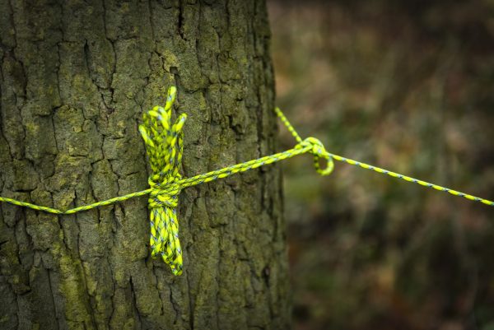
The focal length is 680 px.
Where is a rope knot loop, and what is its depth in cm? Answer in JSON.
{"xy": [164, 178], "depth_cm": 51.4}
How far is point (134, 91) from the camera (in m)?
0.512
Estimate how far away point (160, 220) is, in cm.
52.7
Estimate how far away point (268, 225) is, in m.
0.609
